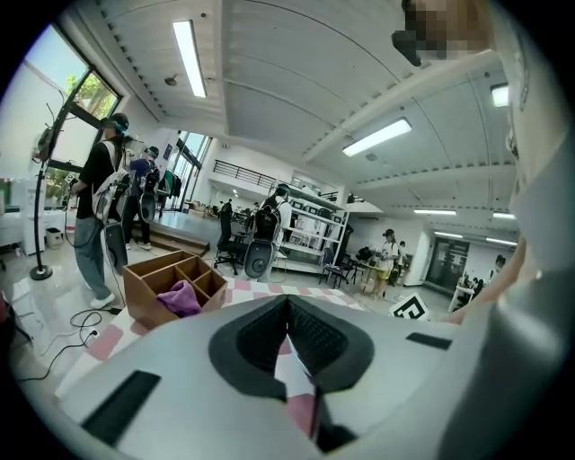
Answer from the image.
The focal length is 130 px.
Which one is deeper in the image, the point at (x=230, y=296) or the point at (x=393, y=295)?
the point at (x=393, y=295)
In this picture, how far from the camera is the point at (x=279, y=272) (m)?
2.91 meters
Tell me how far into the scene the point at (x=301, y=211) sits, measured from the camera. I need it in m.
3.00 meters
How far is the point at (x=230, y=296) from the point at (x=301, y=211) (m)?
2.72 meters
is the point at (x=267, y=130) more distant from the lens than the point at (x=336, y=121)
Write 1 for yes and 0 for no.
1
